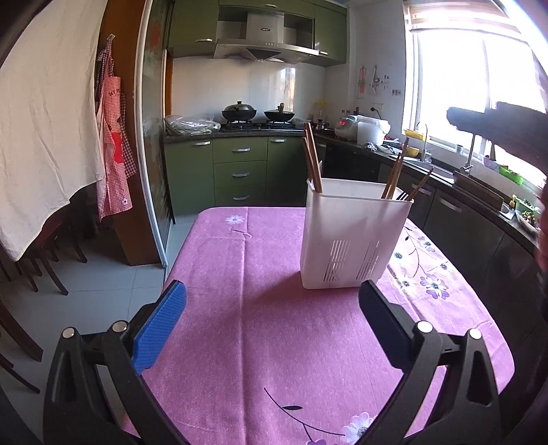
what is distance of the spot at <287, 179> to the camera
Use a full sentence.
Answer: The camera is separated from the spot at <287, 179> by 194.3 cm.
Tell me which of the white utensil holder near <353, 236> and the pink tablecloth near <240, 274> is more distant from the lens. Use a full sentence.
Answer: Depth comparison of the white utensil holder near <353, 236> and the pink tablecloth near <240, 274>: the farther is the pink tablecloth.
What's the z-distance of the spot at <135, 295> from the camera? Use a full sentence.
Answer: The camera sees the spot at <135, 295> at a depth of 106.5 cm.
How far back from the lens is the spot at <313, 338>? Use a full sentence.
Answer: The range from the camera to the spot at <313, 338> is 23.6 cm.
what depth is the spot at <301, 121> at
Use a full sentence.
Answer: The spot at <301, 121> lies at roughly 212.9 cm from the camera.
